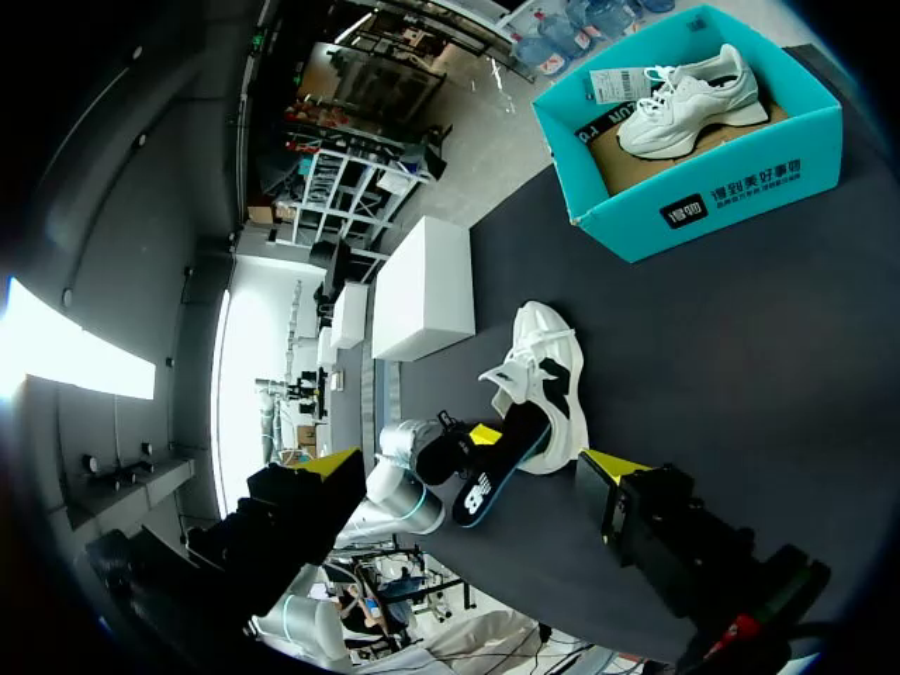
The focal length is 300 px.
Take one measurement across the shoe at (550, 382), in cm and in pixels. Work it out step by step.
True size ≈ 14.9 cm
Edge pixels: (495, 407), (581, 368)
Apparent size = √((581 − 495)² + (407 − 368)²) = 94 px
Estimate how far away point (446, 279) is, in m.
0.686
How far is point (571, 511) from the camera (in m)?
0.428
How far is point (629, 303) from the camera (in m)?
0.395
